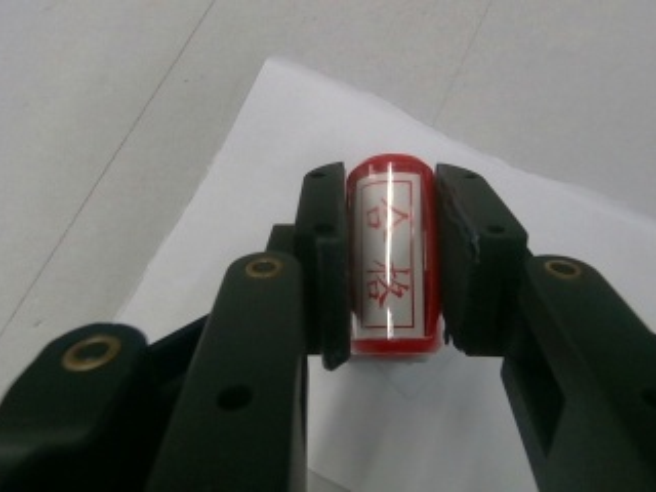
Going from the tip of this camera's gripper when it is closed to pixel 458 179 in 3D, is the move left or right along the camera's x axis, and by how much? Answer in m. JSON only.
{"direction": "right", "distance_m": 0.018}

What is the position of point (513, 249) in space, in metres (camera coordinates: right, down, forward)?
(0.035, 0.001, 0.080)

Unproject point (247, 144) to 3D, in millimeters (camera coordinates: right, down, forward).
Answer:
(-26, -33, 147)

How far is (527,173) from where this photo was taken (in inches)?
5.52

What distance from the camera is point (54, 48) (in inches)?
6.41

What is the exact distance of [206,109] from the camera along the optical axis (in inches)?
6.02

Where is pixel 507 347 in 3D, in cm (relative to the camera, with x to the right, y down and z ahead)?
(3.5, 2.0, 8.4)

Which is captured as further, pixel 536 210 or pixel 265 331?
pixel 536 210

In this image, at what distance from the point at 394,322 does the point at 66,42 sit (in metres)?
0.154

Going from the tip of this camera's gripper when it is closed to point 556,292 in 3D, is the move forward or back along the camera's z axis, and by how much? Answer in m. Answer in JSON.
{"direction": "back", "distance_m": 0.036}

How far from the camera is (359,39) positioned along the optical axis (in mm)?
156

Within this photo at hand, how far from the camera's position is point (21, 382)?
0.059 meters

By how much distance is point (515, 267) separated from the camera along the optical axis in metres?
0.082

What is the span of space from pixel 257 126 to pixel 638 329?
0.399ft

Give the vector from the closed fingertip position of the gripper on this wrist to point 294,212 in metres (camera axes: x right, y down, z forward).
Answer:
(-0.023, -0.006, 0.033)

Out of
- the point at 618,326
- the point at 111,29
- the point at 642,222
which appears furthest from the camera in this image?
the point at 111,29

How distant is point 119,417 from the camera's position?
0.057 meters

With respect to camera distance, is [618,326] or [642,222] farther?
[642,222]

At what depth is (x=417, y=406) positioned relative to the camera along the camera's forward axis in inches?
4.90

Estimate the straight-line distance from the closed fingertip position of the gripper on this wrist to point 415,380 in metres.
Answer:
0.049

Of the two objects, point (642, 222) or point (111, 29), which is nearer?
point (642, 222)

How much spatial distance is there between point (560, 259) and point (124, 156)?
0.135 m

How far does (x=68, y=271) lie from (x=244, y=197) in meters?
0.059

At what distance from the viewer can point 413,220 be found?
4.05 inches

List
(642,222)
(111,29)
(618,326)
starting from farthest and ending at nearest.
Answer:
(111,29), (642,222), (618,326)

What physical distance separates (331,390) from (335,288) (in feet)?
0.171

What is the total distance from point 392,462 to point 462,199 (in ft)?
0.249
